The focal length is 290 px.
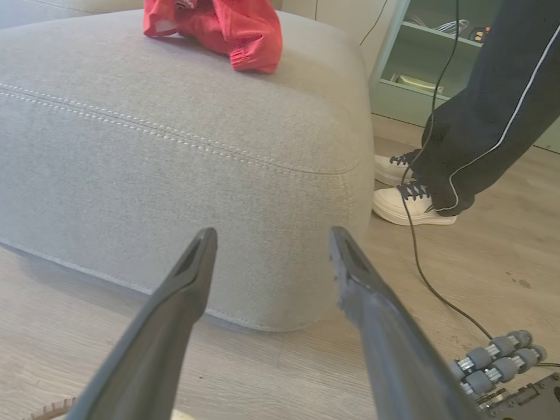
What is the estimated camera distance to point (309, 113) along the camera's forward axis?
1.005 feet

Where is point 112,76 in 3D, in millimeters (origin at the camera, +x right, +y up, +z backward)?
(-172, 137, -286)

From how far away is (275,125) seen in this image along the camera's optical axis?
279mm

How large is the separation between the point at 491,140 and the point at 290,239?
609 mm

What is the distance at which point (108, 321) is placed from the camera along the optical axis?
0.448 m

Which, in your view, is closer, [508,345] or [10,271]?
[508,345]

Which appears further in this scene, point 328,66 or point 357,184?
point 328,66

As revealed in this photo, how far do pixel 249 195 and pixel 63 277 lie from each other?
0.432 m

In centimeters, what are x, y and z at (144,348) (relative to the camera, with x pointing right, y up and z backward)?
(-2.9, -3.0, -6.2)

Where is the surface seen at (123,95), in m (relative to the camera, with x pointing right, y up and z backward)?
(-0.151, 0.111, -0.272)

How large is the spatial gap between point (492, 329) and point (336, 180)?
0.582m

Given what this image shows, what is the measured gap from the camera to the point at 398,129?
4.576ft

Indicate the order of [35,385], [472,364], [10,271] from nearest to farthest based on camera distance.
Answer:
[472,364]
[35,385]
[10,271]

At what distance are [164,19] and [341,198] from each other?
0.292 meters

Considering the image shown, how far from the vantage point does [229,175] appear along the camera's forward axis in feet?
0.856

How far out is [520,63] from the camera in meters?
0.510

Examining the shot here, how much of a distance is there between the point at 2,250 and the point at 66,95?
419 millimetres

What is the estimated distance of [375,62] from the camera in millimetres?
1432

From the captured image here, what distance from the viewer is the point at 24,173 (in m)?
0.298

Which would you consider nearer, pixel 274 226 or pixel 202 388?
pixel 274 226

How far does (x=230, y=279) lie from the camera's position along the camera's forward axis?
0.317m

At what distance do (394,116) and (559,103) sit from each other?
1.039 meters

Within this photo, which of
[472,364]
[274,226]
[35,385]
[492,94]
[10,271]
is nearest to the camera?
[274,226]
